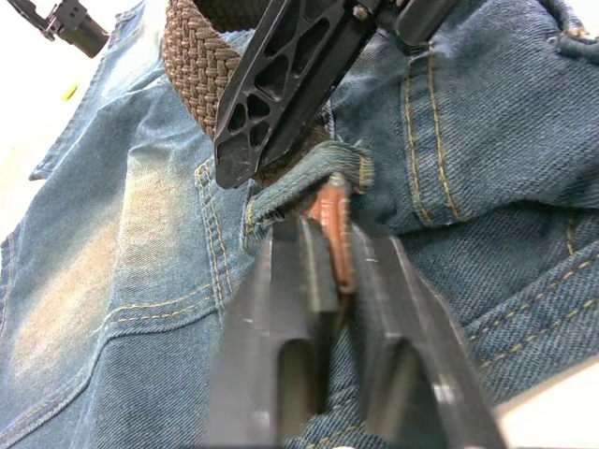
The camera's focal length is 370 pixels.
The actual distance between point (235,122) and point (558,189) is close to 9.2 cm.
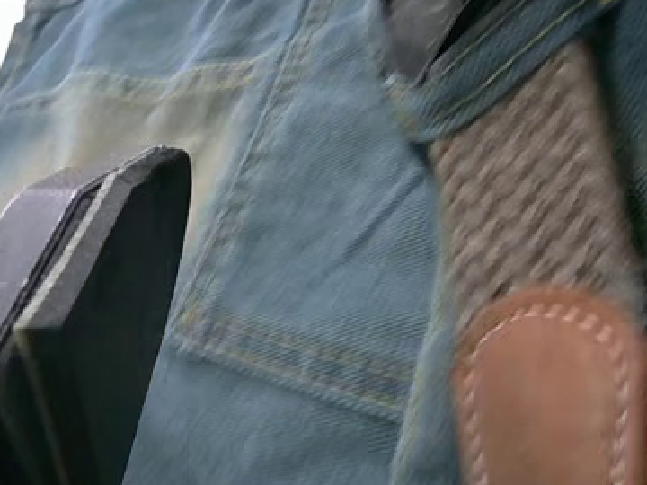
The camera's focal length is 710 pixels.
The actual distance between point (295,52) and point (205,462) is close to 11.2 cm.
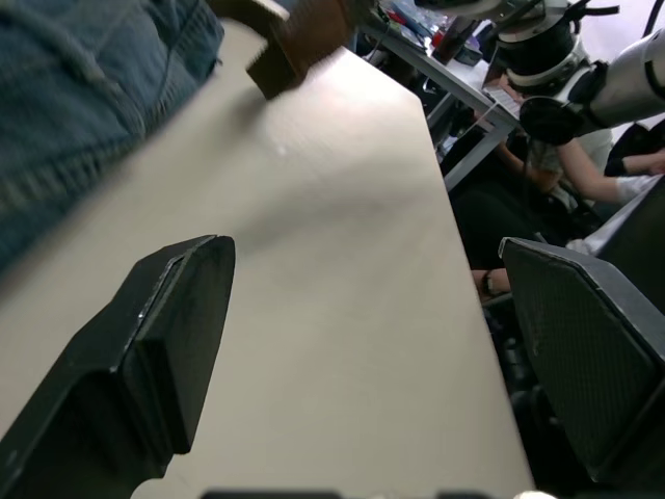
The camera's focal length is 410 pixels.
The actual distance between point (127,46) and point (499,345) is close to 33.0 cm.
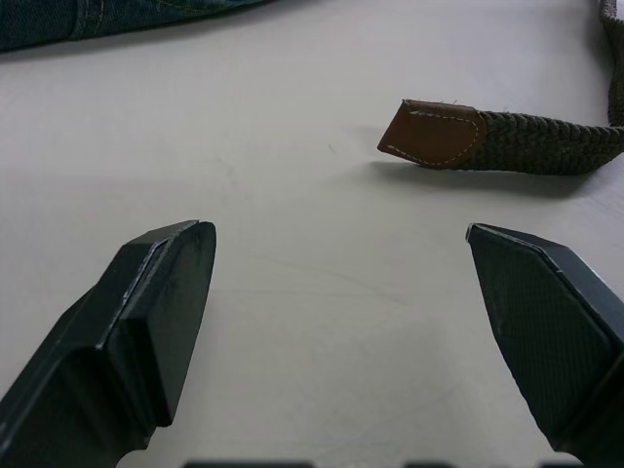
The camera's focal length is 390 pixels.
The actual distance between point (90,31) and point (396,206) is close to 17.6 cm.
